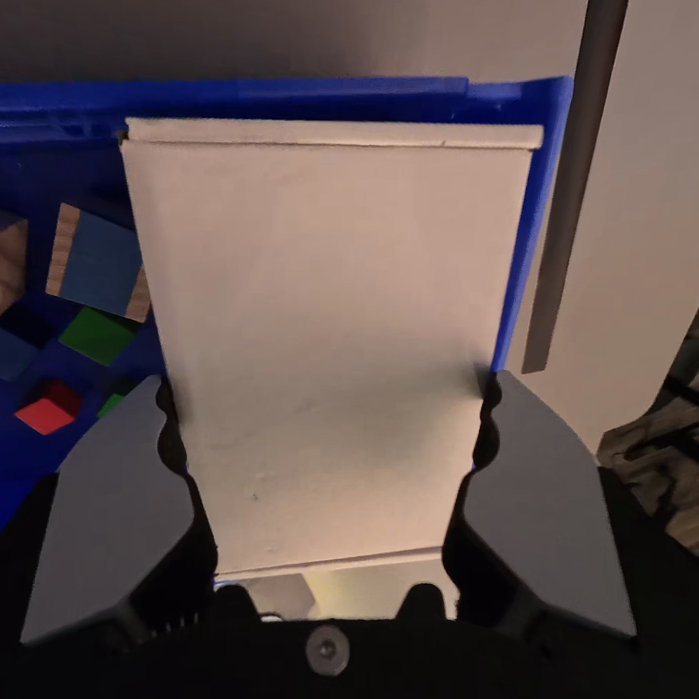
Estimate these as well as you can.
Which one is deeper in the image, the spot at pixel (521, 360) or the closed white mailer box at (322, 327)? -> the spot at pixel (521, 360)
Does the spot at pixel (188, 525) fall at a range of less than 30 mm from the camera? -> no
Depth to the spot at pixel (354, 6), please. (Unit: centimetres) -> approximately 18.4 cm
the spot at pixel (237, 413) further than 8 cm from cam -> yes
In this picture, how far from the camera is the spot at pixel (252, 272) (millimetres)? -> approximately 105 mm
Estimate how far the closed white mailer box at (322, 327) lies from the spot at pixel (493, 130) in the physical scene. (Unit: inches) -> approximately 2.6 in
